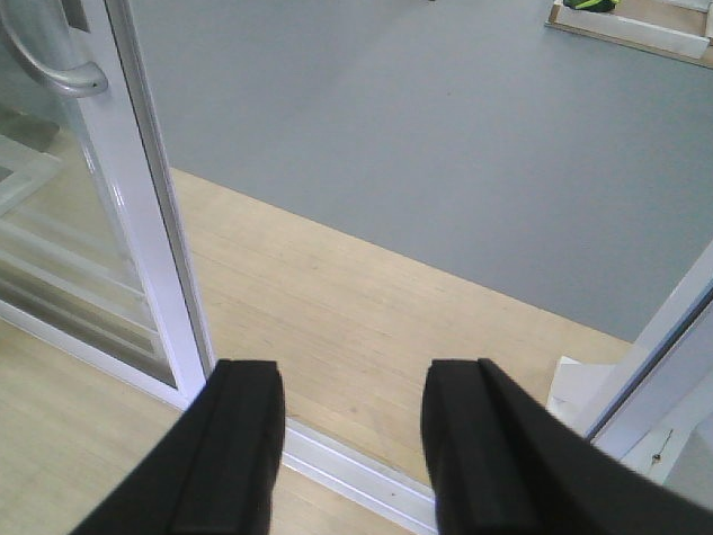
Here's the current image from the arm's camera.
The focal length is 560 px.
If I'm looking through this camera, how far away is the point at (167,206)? Roughly 0.653m.
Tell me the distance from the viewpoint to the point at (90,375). I'd say 1.154m.
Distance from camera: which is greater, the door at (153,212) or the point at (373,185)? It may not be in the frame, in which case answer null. The point at (373,185) is further.
